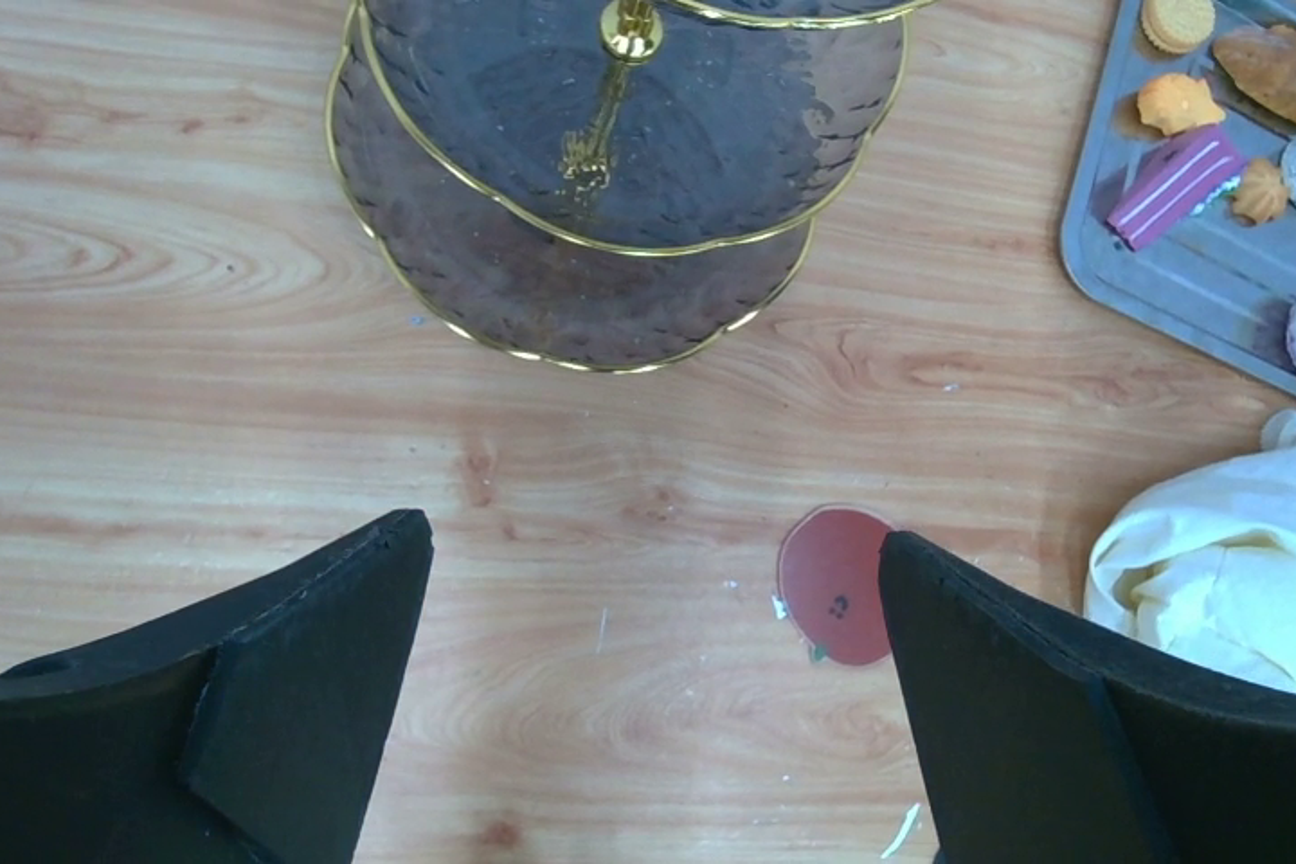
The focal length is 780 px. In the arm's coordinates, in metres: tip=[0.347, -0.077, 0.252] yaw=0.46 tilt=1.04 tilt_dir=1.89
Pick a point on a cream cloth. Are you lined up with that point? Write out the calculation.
Cream cloth: pixel (1250, 562)
Where the gripper would land if it went straight down: (546, 548)
Gap right in the picture: about 0.338 m
Gap up in the picture: about -0.001 m
Picture right, in the arm's axes = (cos(yaw), sin(yaw)) = (cos(0.46), sin(0.46)) = (0.896, 0.444)
Picture up, in the arm's axes = (-sin(yaw), cos(yaw)) = (-0.444, 0.896)
Move = gap right * picture right + gap up * picture up = 0.338 * (0.896, 0.444) + (-0.001) * (-0.444, 0.896) = (0.303, 0.149) m
Target = tip + move = (0.347, -0.077) + (0.303, 0.149) = (0.650, 0.072) m
Length of the move = sqrt(0.303^2 + 0.149^2) = 0.338 m
Lined up (within 0.02 m)? 0.338 >= 0.02, so no
